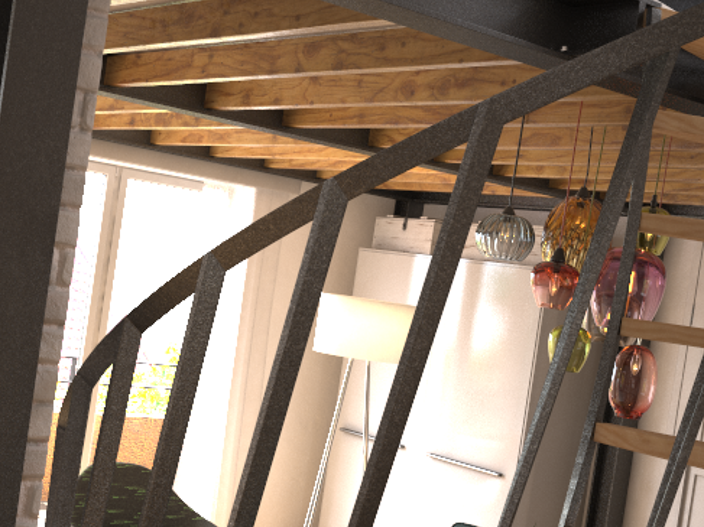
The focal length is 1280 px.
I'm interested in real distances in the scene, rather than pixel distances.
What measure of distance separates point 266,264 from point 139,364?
3.17 ft

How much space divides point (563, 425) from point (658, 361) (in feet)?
1.95

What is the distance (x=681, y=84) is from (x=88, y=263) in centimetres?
451

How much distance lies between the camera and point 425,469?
23.6ft

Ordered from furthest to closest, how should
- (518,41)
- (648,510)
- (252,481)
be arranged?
(648,510), (518,41), (252,481)

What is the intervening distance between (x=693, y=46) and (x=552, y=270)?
101cm

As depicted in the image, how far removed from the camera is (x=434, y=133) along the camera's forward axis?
184cm

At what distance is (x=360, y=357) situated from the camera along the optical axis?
5925 mm

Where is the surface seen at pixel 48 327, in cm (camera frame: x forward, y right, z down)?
(228, -55, 11)

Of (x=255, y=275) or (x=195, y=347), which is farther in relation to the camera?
(x=255, y=275)

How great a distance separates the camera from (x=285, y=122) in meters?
5.26

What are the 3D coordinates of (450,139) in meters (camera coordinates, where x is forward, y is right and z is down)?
(1.84, 0.14, -0.18)

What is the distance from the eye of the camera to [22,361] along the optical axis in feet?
6.98

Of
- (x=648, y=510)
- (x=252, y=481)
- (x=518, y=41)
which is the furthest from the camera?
(x=648, y=510)

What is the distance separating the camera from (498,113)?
5.97ft

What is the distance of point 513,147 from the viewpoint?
495 cm

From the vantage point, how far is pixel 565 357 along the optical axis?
178 centimetres

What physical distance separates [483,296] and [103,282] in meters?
2.14

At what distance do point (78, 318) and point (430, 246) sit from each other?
2.05m

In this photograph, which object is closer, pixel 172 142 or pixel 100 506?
pixel 100 506

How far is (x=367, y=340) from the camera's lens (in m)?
5.93

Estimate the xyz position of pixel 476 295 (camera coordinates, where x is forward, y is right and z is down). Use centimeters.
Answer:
(708, 68, 18)

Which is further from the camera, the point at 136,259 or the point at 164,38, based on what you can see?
the point at 136,259
